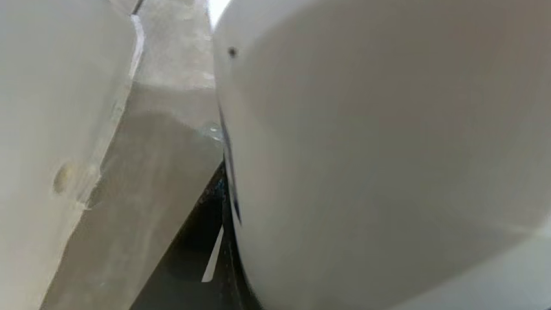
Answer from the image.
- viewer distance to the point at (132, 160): 0.29 m.
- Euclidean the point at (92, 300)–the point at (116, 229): 0.04 m.
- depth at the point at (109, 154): 0.28 m.
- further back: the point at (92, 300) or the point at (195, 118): The point at (195, 118).
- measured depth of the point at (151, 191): 0.28 m.
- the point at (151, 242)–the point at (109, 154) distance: 0.07 m.
